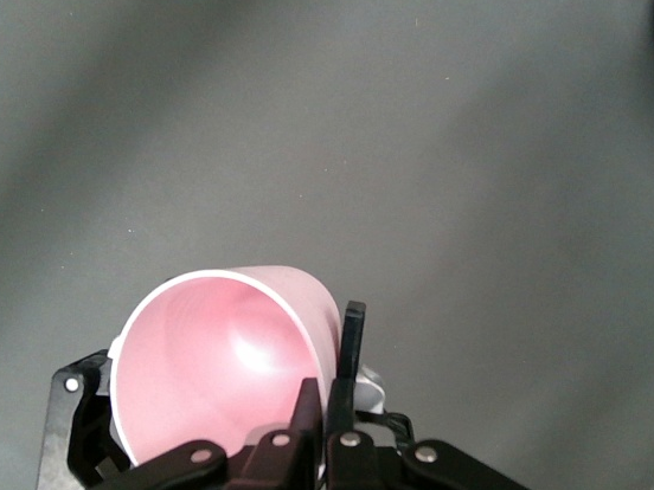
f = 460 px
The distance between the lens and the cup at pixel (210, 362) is 8.2 inches.
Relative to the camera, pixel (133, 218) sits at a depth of 21.9 inches.
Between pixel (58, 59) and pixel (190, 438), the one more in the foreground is pixel (190, 438).
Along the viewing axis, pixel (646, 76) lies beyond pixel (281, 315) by 9.9 inches.
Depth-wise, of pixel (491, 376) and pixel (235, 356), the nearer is pixel (235, 356).
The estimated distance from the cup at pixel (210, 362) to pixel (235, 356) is 0.6 inches.
